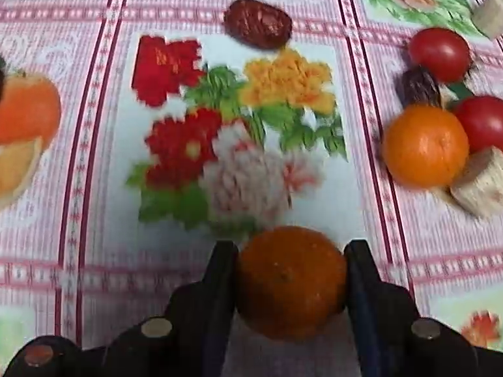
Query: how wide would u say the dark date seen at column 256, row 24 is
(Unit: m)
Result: 0.020 meters
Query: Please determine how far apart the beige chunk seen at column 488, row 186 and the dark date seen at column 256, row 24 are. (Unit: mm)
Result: 119 millimeters
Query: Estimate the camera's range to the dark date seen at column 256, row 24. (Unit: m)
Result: 0.167 meters
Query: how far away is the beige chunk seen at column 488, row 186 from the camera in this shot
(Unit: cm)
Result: 14.8 centimeters
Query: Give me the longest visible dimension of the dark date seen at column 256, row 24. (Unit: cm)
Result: 3.1 centimeters
